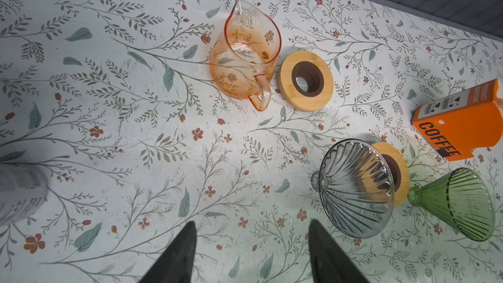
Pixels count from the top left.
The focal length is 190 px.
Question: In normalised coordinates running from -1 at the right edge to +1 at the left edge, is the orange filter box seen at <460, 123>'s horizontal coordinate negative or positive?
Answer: negative

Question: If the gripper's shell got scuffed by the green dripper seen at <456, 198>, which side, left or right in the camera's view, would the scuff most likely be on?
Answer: right

